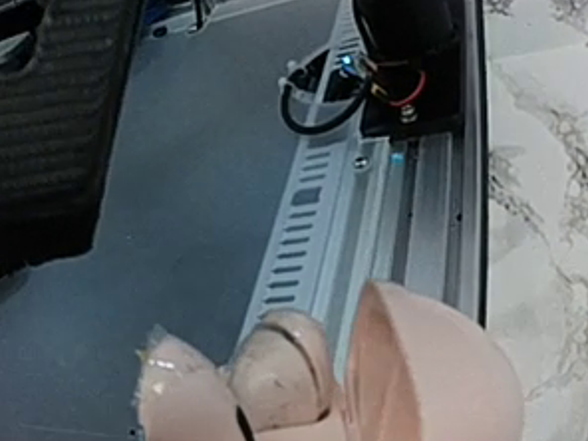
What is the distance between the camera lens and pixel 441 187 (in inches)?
15.43

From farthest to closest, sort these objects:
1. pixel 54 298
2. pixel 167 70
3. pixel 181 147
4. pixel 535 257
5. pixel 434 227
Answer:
pixel 167 70 > pixel 181 147 > pixel 54 298 > pixel 434 227 > pixel 535 257

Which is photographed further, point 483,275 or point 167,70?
point 167,70

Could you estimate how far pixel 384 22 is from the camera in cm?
45.5

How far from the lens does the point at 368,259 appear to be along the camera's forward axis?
14.64 inches

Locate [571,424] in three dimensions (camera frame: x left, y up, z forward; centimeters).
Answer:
(-11.3, -8.5, 25.9)

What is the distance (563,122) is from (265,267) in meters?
0.198

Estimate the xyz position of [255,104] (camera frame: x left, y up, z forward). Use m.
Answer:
(0.031, 0.092, 0.539)

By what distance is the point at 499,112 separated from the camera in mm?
418

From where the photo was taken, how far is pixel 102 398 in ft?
1.208

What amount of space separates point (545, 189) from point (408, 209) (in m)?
0.079

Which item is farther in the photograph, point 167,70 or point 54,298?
point 167,70

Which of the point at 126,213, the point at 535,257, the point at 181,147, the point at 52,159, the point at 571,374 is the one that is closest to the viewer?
the point at 52,159

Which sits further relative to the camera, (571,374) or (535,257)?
(535,257)

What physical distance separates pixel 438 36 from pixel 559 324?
0.796 ft

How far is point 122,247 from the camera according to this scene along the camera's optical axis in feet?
1.525

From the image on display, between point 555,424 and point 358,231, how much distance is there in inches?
6.58

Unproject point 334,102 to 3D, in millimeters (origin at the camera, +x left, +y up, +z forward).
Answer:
(-30, 87, 500)

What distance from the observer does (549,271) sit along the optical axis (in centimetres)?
31.8

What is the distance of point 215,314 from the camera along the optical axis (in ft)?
1.265

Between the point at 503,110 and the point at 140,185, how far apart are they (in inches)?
10.73

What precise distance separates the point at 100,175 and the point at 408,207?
12.98 inches

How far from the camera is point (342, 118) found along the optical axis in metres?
0.459
